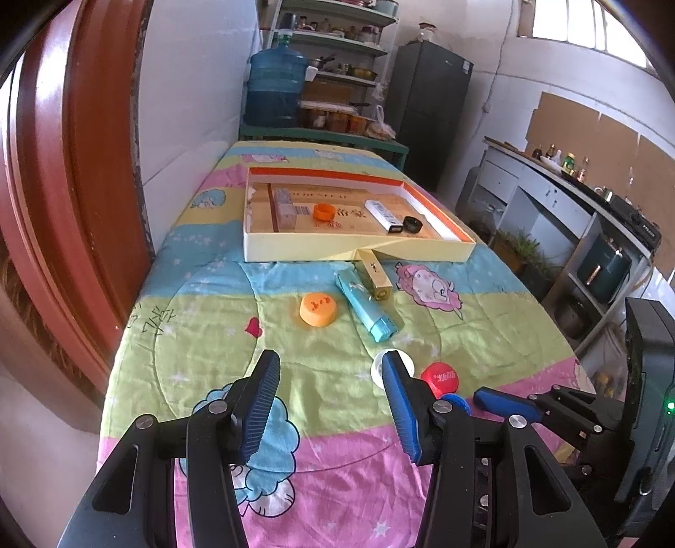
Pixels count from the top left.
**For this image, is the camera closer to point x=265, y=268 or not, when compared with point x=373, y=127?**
yes

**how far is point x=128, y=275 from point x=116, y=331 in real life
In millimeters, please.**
approximately 54 mm

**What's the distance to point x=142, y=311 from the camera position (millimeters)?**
approximately 178 mm

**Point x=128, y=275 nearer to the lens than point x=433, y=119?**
yes

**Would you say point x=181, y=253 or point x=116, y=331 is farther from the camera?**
point x=181, y=253

